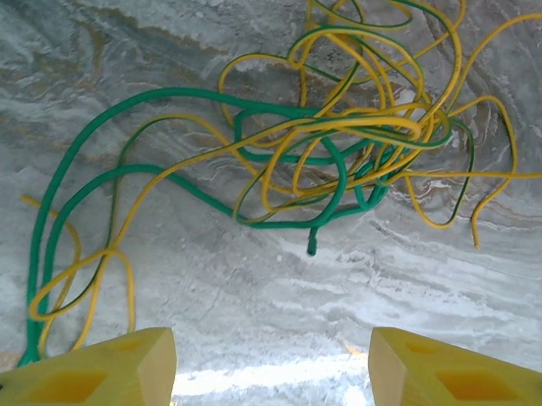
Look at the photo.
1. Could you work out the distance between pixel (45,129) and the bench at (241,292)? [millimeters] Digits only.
96
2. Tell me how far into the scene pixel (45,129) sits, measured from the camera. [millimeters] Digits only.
137
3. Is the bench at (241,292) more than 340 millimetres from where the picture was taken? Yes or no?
No
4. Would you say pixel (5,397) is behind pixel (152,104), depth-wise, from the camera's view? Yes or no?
No
